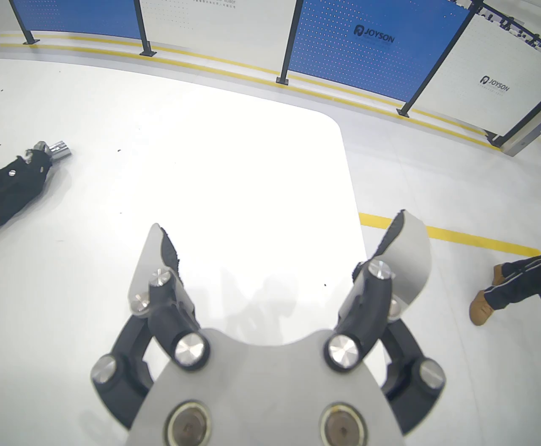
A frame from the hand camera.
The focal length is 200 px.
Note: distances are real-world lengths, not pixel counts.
straight-line distance the spot at pixel (280, 300) to the spot at pixel (301, 13):
2.21 m.
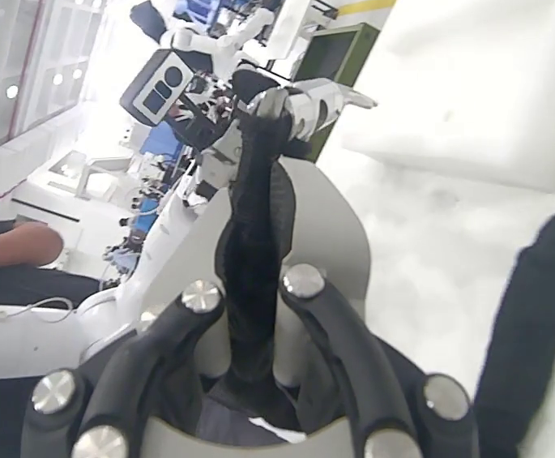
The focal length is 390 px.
straight-line distance the spot at pixel (78, 15) to the spot at pixel (27, 174):
2.66 m.
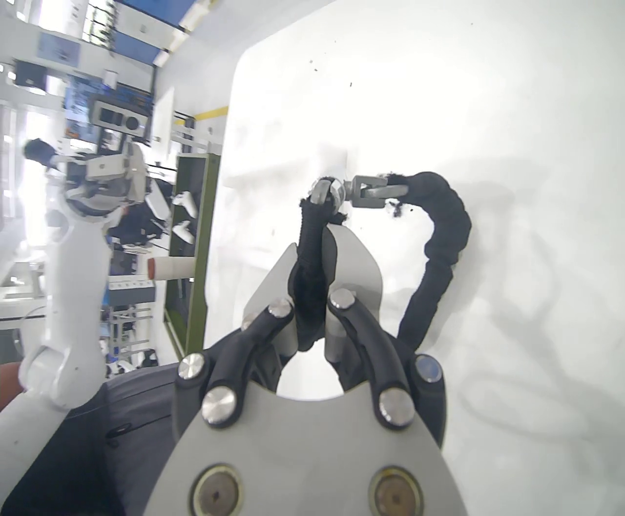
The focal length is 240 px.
straight-line distance the spot at pixel (465, 474) to the spot at pixel (188, 96):
4.89 m.
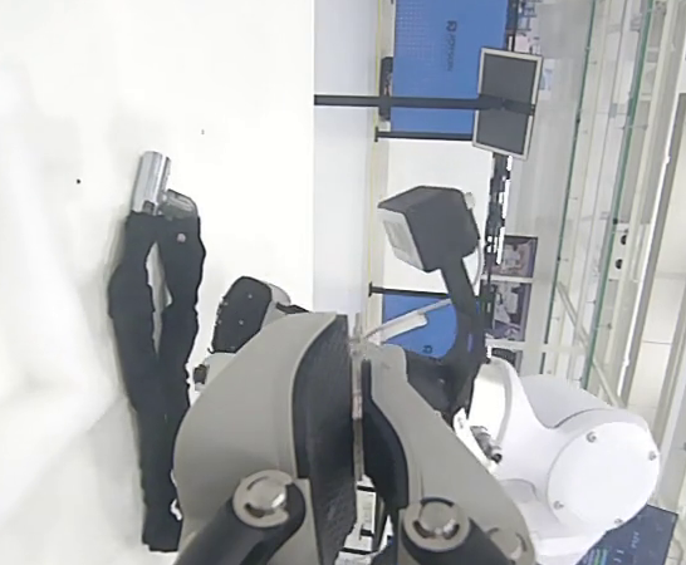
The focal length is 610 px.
straight-line distance the spot at pixel (615, 93) to the spot at pixel (251, 64):
5.11 m.
